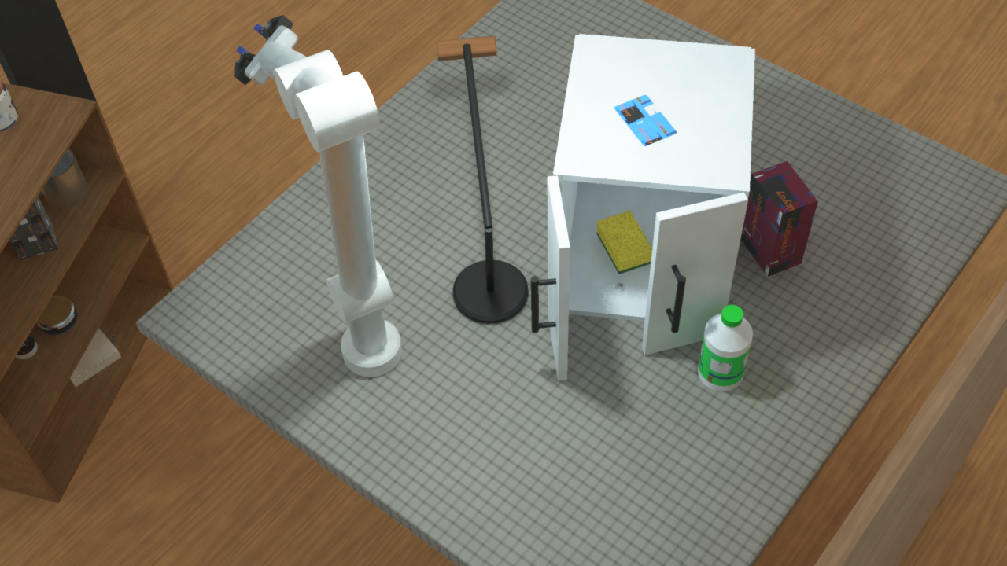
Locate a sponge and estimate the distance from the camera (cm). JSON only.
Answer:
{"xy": [625, 242], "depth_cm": 200.3}

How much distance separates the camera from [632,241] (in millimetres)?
2003

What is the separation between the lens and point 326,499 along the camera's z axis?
272.2cm

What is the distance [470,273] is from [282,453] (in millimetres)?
978

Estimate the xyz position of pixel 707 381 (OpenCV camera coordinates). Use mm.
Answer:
(305, 147, 1883)

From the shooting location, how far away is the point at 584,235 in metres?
2.06

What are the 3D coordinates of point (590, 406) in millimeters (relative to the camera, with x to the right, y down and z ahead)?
(130, 185, 1879)

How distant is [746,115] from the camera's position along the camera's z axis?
5.803 ft

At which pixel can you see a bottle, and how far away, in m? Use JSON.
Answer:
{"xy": [725, 350], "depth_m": 1.801}

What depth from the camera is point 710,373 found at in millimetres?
1862

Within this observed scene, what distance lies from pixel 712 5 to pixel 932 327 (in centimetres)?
119.4

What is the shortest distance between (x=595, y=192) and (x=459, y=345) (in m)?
0.37

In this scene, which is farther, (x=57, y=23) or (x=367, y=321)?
(x=57, y=23)

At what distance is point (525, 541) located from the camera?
175.5 centimetres

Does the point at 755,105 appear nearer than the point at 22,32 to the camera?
Yes

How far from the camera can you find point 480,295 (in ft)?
6.51

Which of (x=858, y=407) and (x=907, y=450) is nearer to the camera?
(x=907, y=450)

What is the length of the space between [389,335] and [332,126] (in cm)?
58.2

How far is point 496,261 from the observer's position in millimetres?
2023
